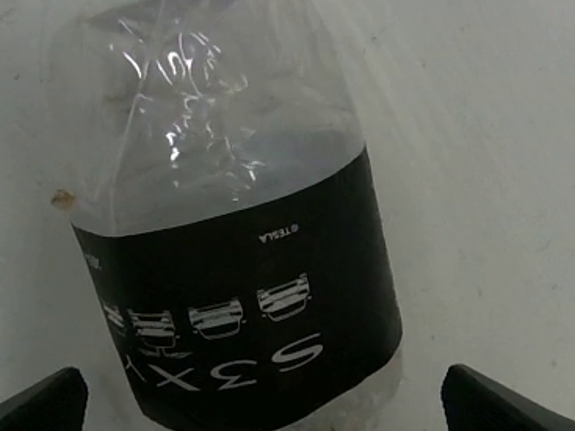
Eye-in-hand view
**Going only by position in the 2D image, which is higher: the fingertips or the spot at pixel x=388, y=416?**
The fingertips are higher in the 2D image.

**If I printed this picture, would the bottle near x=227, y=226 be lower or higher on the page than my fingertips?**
In the picture, the bottle near x=227, y=226 appears higher than the fingertips.

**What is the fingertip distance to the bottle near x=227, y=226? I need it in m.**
About 0.056 metres straight-line.

